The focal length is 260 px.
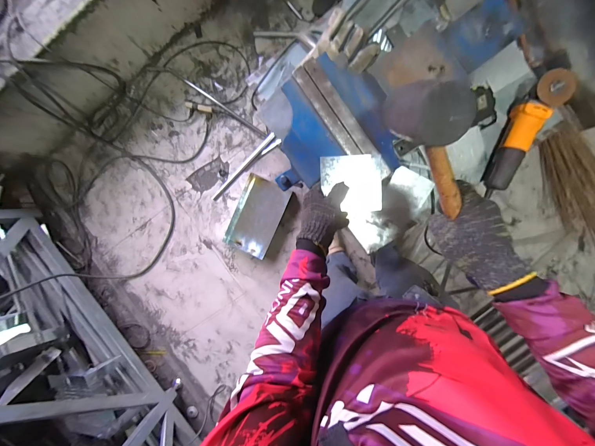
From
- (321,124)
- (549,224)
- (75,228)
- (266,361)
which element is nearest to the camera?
(266,361)

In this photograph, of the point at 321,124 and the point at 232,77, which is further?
the point at 232,77

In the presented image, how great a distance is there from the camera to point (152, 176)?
1.33 metres

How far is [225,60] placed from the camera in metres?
1.22

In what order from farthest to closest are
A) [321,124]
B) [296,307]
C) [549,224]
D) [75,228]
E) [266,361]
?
1. [75,228]
2. [549,224]
3. [321,124]
4. [296,307]
5. [266,361]

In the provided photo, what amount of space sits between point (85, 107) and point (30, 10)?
1.219ft

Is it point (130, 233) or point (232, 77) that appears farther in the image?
point (130, 233)

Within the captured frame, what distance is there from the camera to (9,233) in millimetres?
1158

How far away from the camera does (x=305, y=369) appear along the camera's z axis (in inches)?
14.21

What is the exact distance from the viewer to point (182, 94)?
49.54 inches

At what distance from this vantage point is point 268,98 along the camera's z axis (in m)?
0.73

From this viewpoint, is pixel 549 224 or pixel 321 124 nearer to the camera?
pixel 321 124

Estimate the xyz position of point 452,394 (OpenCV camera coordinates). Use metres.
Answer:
(0.137, 0.152, 0.232)

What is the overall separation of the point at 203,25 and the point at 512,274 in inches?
59.03

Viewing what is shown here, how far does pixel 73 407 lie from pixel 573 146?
2.21 meters

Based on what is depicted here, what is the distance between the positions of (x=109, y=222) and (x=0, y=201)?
16.30 inches

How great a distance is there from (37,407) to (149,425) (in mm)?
433

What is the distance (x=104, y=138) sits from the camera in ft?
4.20

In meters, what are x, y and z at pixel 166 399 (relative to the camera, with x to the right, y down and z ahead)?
(-0.646, 0.872, 1.293)

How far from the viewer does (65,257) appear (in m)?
1.30

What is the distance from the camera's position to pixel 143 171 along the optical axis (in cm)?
132.7

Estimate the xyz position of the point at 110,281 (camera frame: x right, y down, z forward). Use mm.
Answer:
(-1006, 316, 1413)

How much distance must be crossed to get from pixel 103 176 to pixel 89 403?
1.00 m
